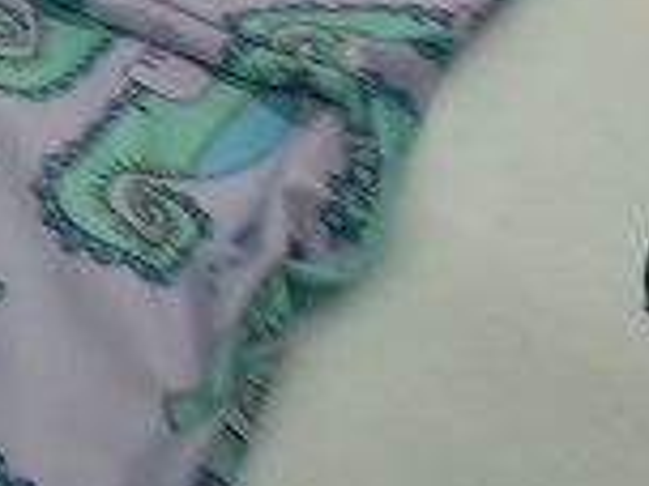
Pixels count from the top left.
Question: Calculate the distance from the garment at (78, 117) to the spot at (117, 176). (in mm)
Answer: around 24 millimeters

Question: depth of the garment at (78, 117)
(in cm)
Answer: around 22.0 centimeters

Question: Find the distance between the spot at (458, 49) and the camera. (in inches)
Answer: around 10.2 inches

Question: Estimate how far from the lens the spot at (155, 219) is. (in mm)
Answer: around 204 millimeters

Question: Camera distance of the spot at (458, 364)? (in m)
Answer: around 0.196 meters

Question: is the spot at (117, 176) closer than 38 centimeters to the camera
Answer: yes

